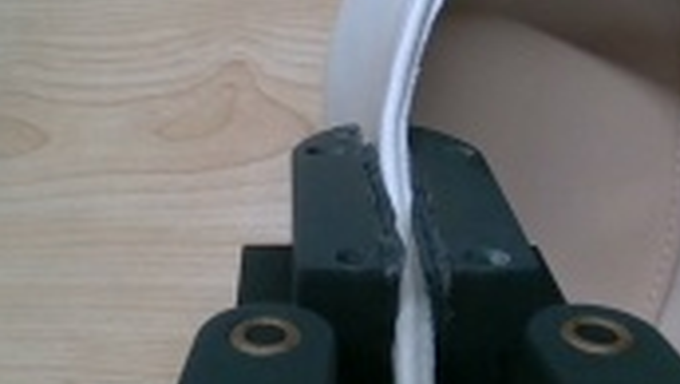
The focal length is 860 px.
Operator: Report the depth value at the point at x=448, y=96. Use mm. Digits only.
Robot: 165
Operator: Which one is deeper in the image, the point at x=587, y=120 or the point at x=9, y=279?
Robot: point at x=9, y=279
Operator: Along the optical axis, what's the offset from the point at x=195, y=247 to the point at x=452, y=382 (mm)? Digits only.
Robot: -108
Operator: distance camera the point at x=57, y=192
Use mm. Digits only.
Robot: 203
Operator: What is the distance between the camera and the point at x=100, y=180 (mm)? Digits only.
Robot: 201
